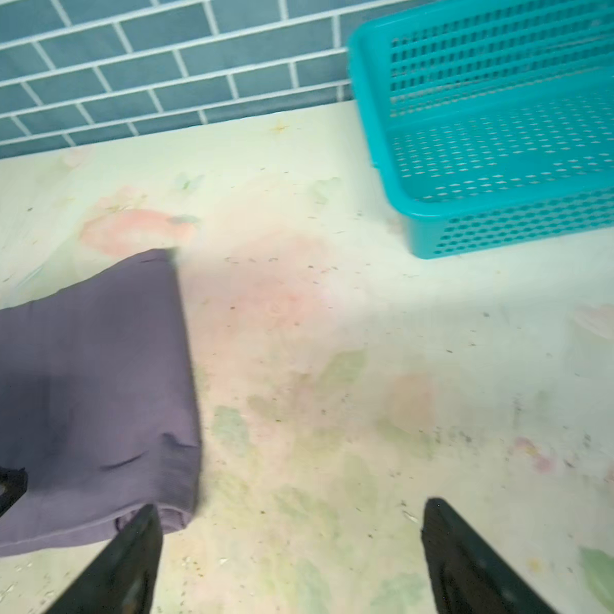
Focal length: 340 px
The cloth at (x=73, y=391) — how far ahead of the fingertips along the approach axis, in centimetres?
23.6 centimetres.
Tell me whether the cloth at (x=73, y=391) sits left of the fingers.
Yes.
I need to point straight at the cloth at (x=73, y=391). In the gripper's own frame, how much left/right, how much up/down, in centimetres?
Left by 22.4 centimetres, then down by 14.1 centimetres.
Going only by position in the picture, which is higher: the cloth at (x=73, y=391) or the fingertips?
The cloth at (x=73, y=391).
